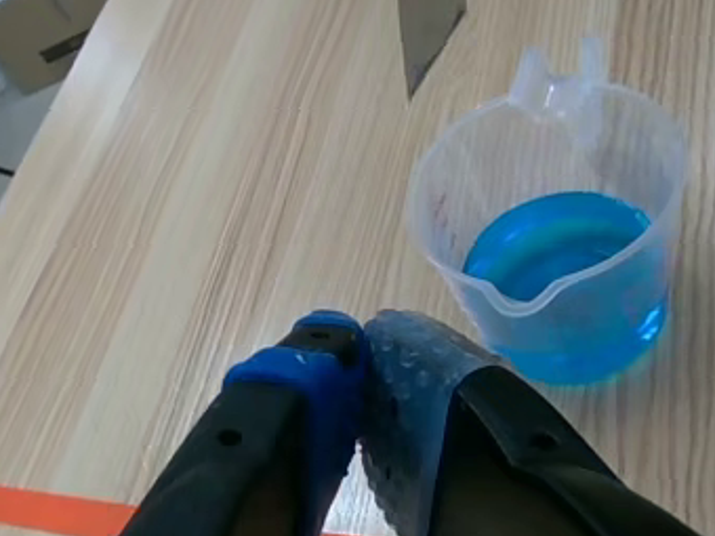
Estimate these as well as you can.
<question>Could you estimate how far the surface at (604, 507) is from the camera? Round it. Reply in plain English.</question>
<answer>The depth is 3 inches.</answer>
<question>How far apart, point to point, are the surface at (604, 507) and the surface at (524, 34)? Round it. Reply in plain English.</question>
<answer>17 inches or so.</answer>
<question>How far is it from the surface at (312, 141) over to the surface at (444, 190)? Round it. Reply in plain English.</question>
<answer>It comes to 7 inches.</answer>
